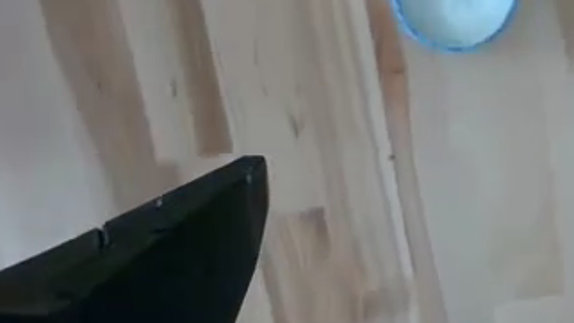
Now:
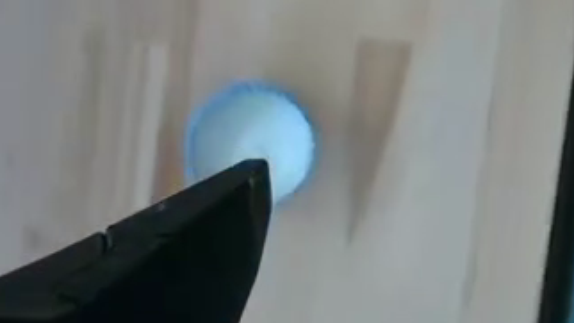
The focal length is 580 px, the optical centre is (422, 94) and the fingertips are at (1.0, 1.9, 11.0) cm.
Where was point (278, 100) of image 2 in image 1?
out of view
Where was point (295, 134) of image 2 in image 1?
out of view
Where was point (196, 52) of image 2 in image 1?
out of view
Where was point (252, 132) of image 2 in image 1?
out of view
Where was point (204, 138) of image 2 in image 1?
out of view
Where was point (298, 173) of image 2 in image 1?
[505, 2]
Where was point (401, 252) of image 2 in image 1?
out of view
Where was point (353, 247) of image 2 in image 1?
out of view
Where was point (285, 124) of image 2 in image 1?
out of view
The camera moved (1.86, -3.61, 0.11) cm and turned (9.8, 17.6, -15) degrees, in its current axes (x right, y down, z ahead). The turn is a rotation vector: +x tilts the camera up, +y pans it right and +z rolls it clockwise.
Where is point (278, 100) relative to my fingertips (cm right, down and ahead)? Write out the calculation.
Same point in image 1: out of view, so can't triangulate
Estimated depth: about 28.8 cm
Right of the camera = (x - centre x) * depth / focal length = (278 - 422) * 28.8 / 580 = -7.2 cm
Down from the camera = (y - centre y) * depth / focal length = (100 - 94) * 28.8 / 580 = 0.3 cm
From the fingertips = (right, down, depth) - fingertips = (-7.2, 0.3, 28.8) - (1.0, 1.9, 11.0) = (-8.2, -1.6, 17.8) cm
Would closing now pinch that exact spot? no
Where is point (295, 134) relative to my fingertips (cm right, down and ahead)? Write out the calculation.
Same point in image 1: out of view, so can't triangulate
Estimated depth: about 29.1 cm
Right of the camera = (x - centre x) * depth / focal length = (295 - 422) * 29.1 / 580 = -6.4 cm
Down from the camera = (y - centre y) * depth / focal length = (134 - 94) * 29.1 / 580 = 2.0 cm
From the fingertips = (right, down, depth) - fingertips = (-6.4, 2.0, 29.1) - (1.0, 1.9, 11.0) = (-7.4, 0.1, 18.1) cm
Would closing now pinch that exact spot? no
